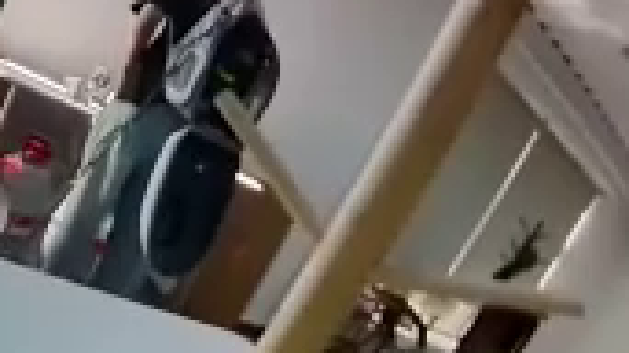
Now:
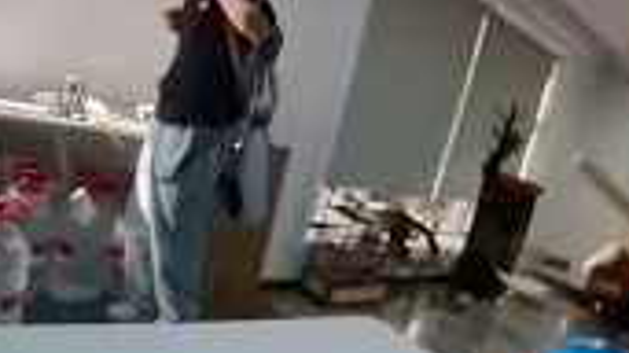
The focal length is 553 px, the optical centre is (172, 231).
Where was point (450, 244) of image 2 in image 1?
[441, 343]
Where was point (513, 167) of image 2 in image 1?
[525, 284]
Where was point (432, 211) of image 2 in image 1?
[433, 307]
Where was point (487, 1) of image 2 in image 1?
[542, 116]
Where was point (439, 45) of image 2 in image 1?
[486, 149]
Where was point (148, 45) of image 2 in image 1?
hidden
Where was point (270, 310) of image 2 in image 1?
hidden
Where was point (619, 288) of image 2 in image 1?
out of view
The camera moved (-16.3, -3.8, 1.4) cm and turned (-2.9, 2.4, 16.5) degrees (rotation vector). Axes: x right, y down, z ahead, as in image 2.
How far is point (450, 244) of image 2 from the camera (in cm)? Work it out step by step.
In image 1: (441, 343)
Lens distortion: too large to triangulate
Depth ≈ 463.3 cm
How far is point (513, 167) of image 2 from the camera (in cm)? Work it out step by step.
In image 1: (525, 284)
Lens distortion: too large to triangulate
Depth ≈ 498.7 cm
